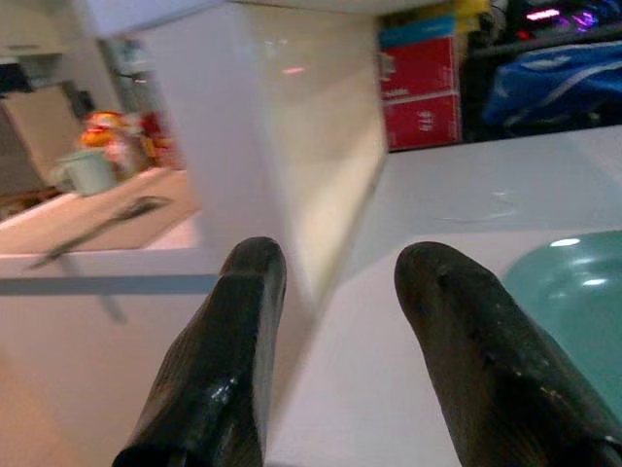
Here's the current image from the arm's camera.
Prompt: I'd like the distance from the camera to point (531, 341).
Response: about 6.1 centimetres

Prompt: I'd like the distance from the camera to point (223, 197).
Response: about 35.1 centimetres

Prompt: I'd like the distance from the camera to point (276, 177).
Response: about 32.3 centimetres

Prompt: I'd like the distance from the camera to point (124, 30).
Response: about 30.1 centimetres

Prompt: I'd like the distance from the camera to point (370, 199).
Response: about 60.4 centimetres

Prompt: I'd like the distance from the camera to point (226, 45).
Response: about 29.0 centimetres

